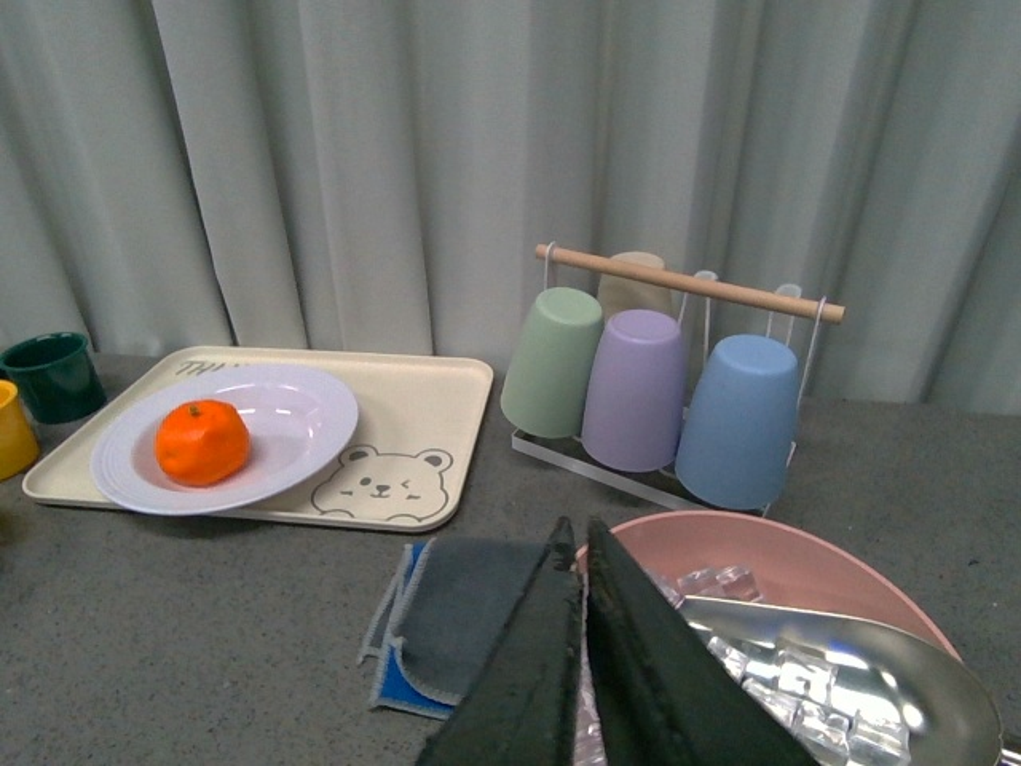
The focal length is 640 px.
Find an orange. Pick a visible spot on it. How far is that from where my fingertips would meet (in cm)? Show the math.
Where the fingertips would meet: at (560, 533), depth ≈ 10.0 cm
Orange: at (203, 442), depth ≈ 51.9 cm
Forward = object depth − fingertip depth = 51.9 − 10.0 = 41.9 cm
Right of the fingertips ≈ -26.0 cm
Down from the fingertips ≈ 2.0 cm
Straight-line distance = √(forward² + right² + down²) = √(41.9² + (-26.0)² + 2.0²) = 49.4 cm
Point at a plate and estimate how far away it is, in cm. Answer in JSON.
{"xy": [299, 410], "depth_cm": 63.3}
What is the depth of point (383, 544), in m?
0.491
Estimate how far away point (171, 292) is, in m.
0.707
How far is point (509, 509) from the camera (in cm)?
52.4
